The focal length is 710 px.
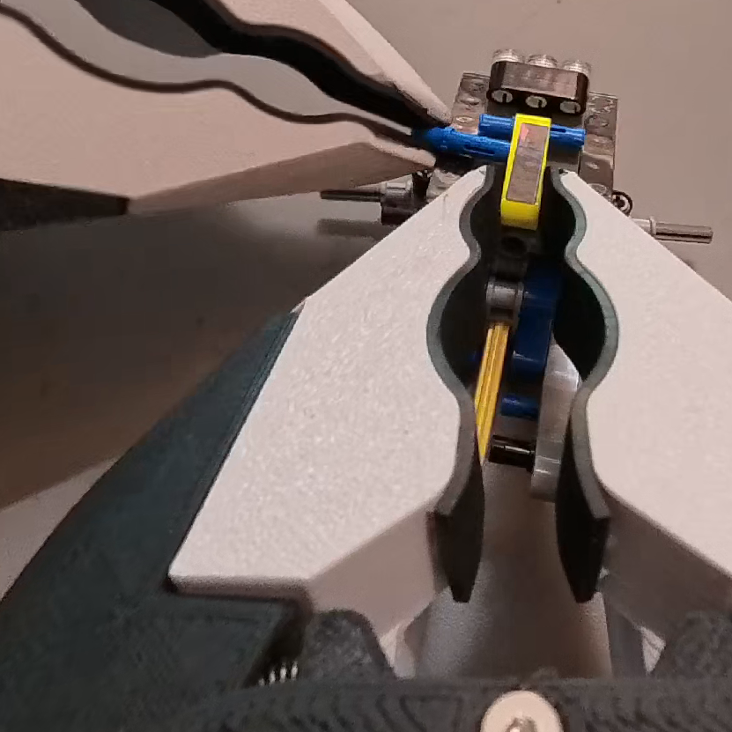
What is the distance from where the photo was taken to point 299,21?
0.13 meters

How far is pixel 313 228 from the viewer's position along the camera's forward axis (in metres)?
0.20

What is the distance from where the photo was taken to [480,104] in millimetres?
158

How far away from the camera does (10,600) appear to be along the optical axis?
0.07 meters

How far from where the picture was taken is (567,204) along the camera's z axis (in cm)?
11.1

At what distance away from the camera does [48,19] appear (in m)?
0.23

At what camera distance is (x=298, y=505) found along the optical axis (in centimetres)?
7.6
